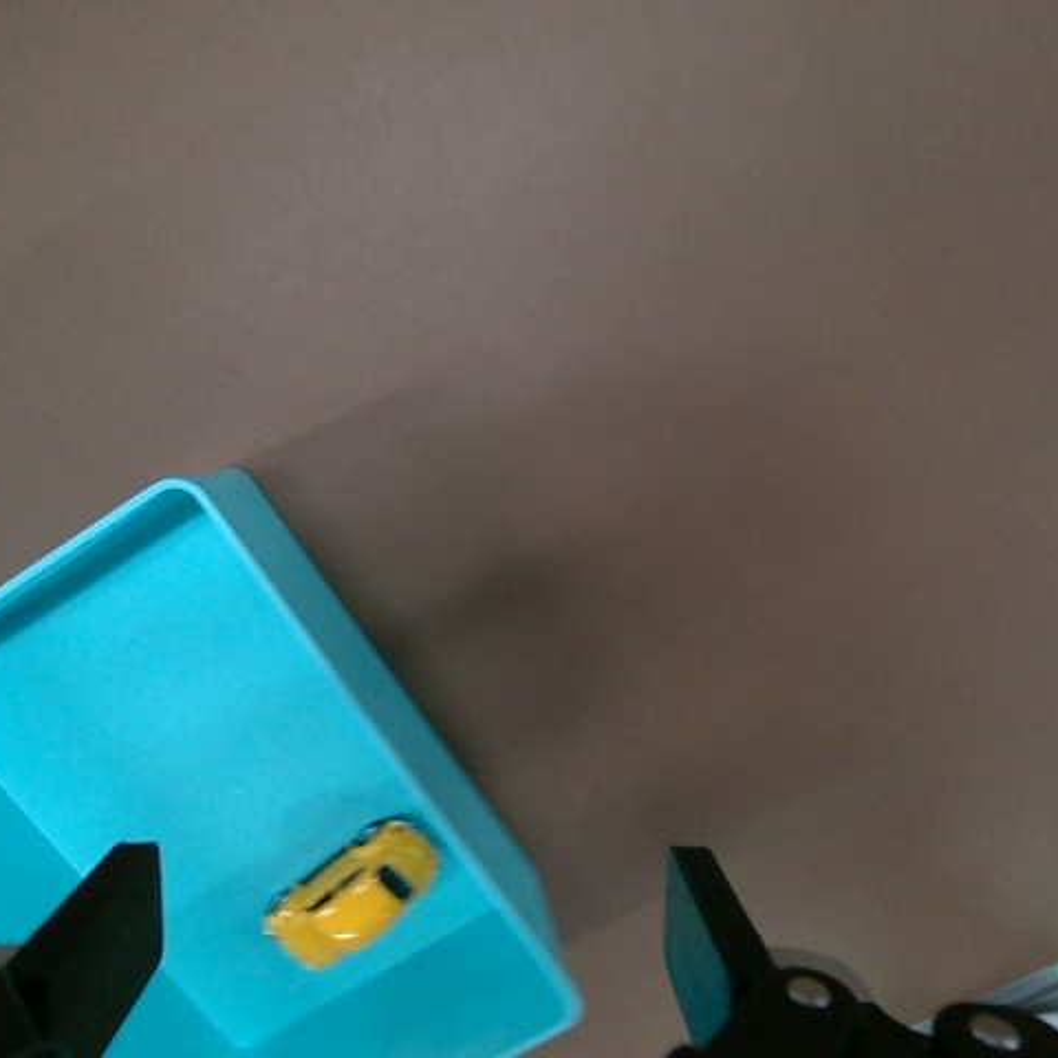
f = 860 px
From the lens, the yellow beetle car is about 451mm away.
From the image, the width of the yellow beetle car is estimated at 49mm.
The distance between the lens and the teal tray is 464mm.
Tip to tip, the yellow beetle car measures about 98mm.
